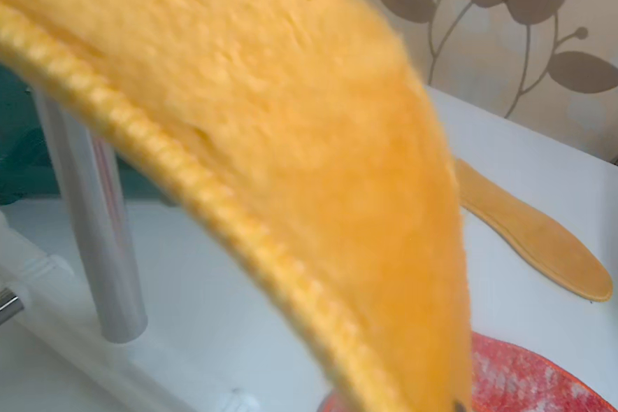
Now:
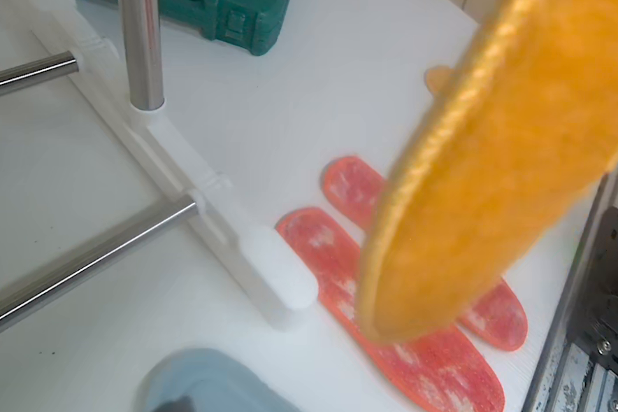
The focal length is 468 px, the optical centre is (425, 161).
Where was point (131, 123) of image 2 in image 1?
[108, 360]
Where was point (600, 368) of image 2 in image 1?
out of view
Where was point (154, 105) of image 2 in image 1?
[134, 332]
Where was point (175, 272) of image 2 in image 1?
out of view
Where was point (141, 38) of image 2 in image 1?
[105, 256]
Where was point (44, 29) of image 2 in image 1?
out of view
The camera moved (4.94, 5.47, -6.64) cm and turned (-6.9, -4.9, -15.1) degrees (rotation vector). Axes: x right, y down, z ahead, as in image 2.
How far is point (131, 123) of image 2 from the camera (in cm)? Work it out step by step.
Same point in image 1: (108, 360)
Lens distortion: small, but non-square pixels can throw off triangulation
Depth by eye ≈ 37.3 cm
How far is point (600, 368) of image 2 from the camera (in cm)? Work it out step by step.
Same point in image 1: out of view, so can't triangulate
Depth by eye ≈ 46.6 cm
